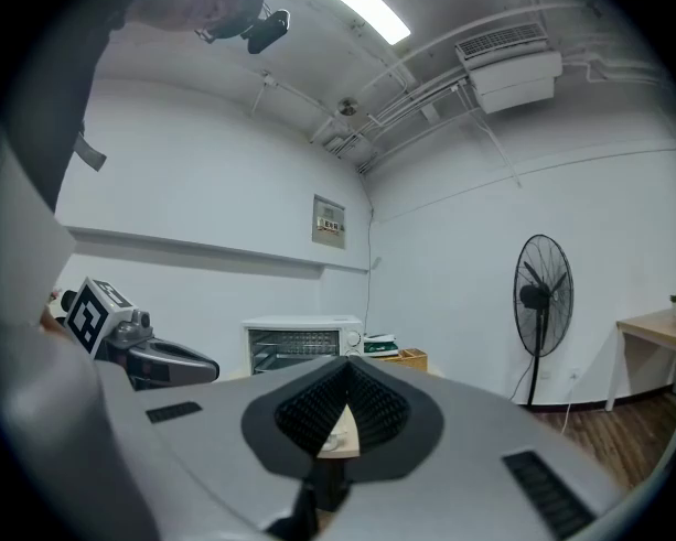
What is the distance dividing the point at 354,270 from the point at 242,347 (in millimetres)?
1636

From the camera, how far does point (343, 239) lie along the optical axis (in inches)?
77.38

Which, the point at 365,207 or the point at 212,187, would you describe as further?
the point at 365,207

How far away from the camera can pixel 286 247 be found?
144.9 centimetres

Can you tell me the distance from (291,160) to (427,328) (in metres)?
2.30

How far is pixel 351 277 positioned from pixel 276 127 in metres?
1.97

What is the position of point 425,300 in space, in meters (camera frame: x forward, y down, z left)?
(1.598, 0.312, -0.912)

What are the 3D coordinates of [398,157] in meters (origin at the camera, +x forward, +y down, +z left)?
(2.001, -1.609, -0.834)

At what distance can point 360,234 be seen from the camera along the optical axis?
84.34 inches

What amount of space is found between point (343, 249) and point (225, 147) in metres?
1.58

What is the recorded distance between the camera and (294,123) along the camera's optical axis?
1.61m

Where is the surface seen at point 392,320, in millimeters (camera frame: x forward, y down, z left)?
(1857, 588, -636)

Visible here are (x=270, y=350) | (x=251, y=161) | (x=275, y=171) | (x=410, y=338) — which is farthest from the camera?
(x=410, y=338)

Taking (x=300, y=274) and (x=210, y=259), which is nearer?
(x=210, y=259)

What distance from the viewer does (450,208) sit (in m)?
1.47

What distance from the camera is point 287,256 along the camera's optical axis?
4.738ft

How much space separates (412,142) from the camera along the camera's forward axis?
5.952ft

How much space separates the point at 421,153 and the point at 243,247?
229.3 cm

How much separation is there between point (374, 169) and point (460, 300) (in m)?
2.18

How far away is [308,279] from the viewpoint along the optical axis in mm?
1717

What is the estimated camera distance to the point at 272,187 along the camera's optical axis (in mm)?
1429

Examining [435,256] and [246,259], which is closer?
[246,259]

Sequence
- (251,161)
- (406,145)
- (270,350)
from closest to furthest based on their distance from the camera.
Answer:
(270,350) < (251,161) < (406,145)
